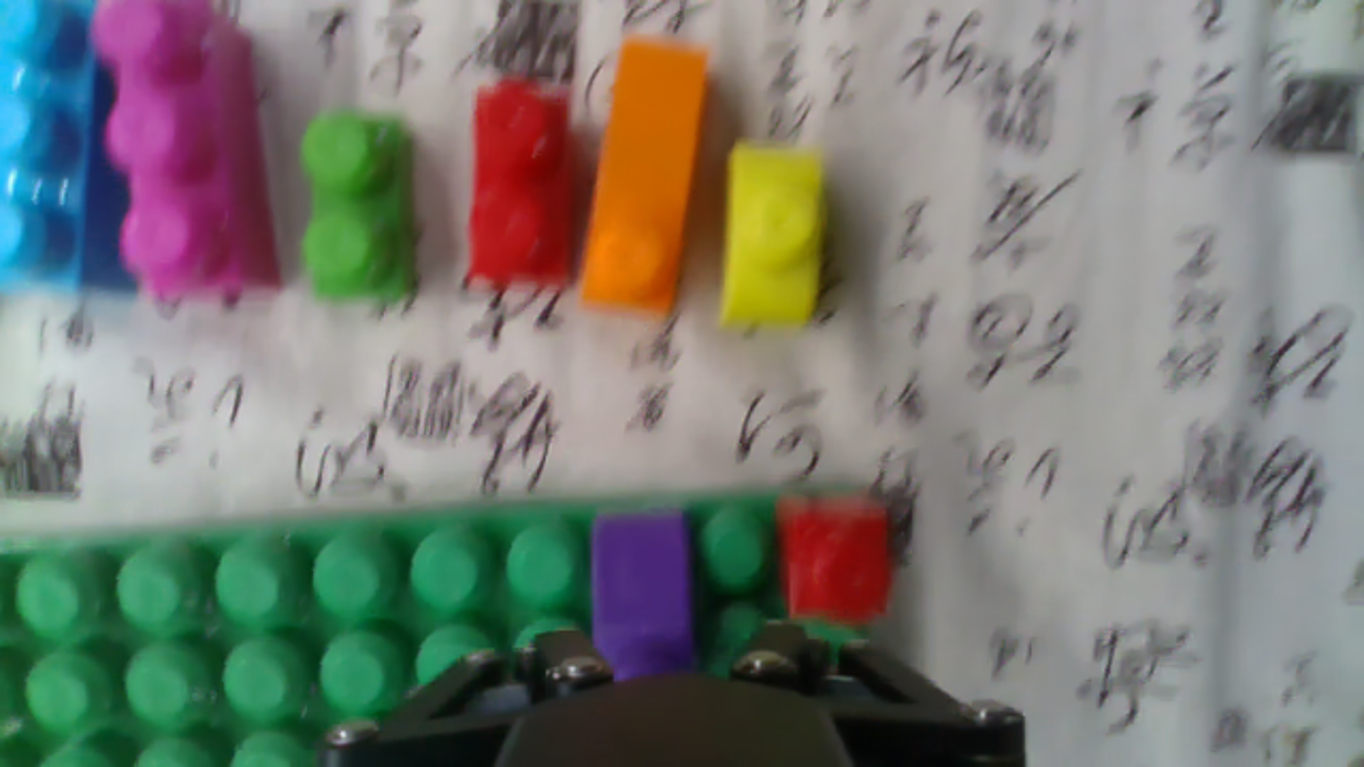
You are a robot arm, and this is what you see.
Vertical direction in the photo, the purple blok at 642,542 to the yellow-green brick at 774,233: up.
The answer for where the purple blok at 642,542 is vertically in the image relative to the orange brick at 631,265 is down.
